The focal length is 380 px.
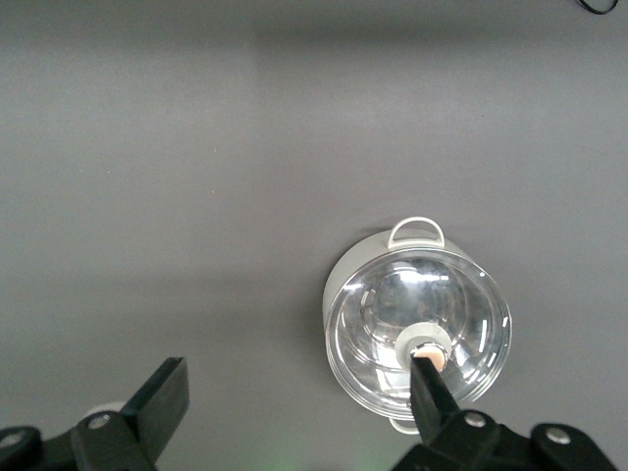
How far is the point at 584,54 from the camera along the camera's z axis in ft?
1.775

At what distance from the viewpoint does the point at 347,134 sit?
0.568 metres

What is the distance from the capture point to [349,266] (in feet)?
1.701

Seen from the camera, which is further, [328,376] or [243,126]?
[328,376]

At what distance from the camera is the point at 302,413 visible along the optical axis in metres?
0.661

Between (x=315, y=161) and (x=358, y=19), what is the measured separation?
0.686 feet

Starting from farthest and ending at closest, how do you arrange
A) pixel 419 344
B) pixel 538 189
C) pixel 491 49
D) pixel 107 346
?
pixel 107 346, pixel 538 189, pixel 491 49, pixel 419 344

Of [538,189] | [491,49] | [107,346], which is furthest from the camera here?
[107,346]

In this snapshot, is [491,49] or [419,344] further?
[491,49]

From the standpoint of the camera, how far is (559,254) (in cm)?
59.9

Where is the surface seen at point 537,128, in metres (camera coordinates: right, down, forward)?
(0.329, -0.163, 0.562)

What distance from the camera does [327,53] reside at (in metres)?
0.547

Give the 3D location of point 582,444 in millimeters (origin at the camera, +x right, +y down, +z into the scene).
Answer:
(65, 51, 92)

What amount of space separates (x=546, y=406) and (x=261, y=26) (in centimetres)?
77.1

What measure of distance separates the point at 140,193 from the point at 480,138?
52.6cm

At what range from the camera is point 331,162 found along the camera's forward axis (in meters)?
0.576

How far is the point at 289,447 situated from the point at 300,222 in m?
0.409

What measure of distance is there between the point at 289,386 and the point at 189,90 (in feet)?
1.648

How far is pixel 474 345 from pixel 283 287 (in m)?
0.298

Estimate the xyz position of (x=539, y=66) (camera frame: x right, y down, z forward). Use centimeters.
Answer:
(32.3, -24.8, 54.5)

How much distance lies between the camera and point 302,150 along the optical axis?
0.574 metres

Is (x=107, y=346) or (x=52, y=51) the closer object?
(x=52, y=51)

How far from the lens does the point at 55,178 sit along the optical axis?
58.7cm
